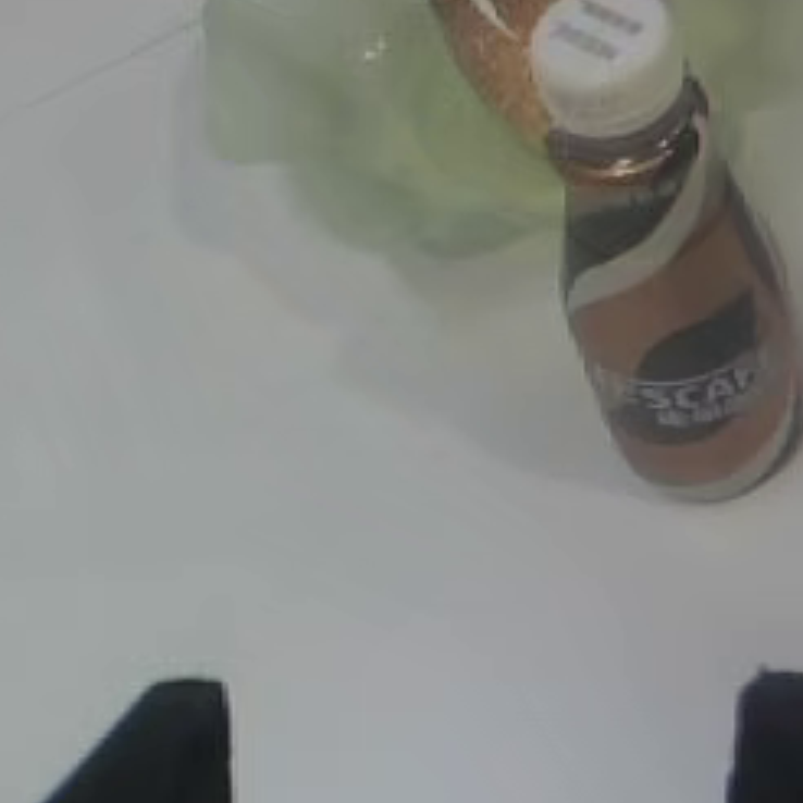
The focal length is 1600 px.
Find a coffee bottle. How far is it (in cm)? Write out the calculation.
Pixel: (674, 275)
Edge pixels: (563, 274), (748, 212)
Size in the image = √((748 - 563)² + (274 - 212)²) = 195 px
Physical size ≈ 4.7 cm
Depth = focal length × physical size / size in the image = 1600 × 4.7 / 195 = 38.6 cm
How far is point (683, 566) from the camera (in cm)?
45.2
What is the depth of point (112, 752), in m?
0.104
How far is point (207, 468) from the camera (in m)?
0.520
